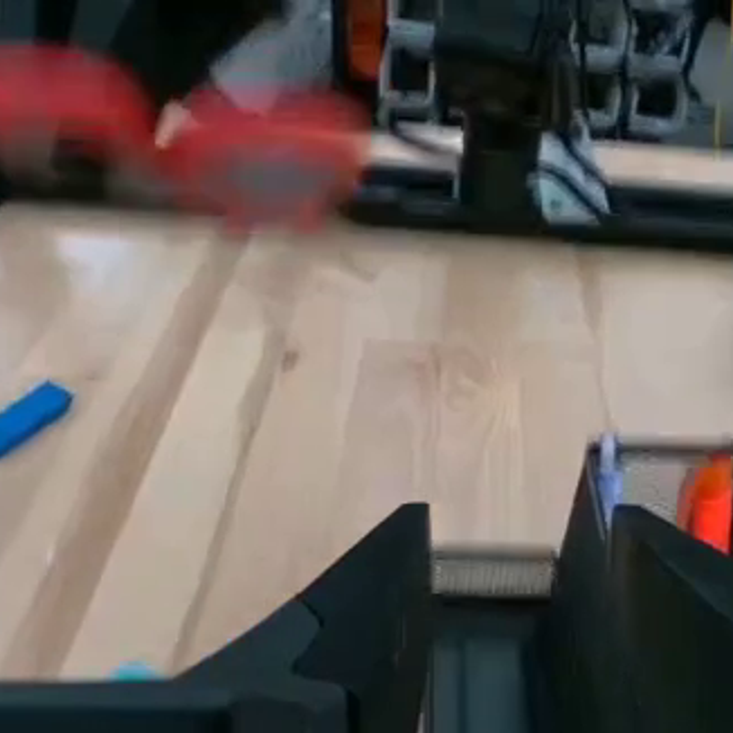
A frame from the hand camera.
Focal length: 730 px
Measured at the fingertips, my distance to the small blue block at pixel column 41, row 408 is 33.9 centimeters.
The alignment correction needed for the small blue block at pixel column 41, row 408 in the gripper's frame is 21.8 centimeters left and 7.4 centimeters down.
